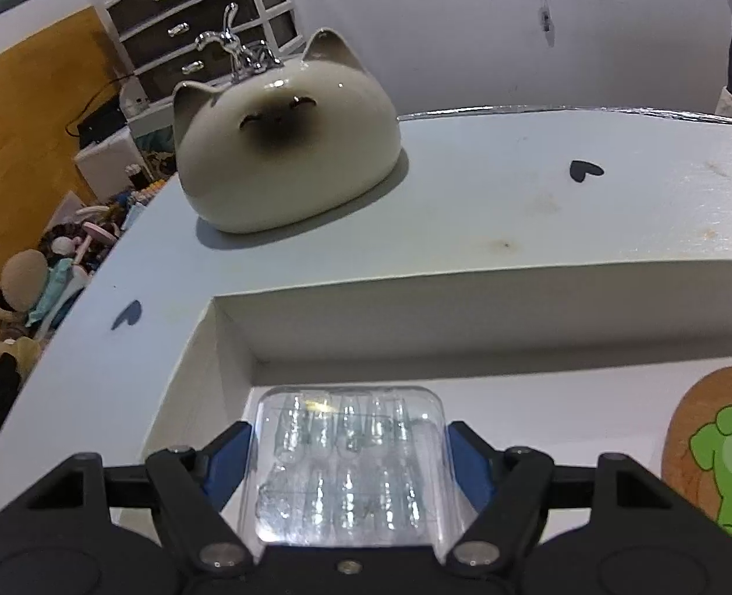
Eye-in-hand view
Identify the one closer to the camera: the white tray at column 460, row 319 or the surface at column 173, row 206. white tray at column 460, row 319
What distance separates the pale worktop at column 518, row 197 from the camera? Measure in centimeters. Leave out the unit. 27.5
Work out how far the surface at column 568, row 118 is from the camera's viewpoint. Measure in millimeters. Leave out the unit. 338
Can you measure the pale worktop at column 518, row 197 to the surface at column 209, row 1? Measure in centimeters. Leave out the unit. 74.4
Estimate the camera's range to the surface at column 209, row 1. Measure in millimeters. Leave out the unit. 651
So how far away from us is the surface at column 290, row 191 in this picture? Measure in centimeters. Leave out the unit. 28.7
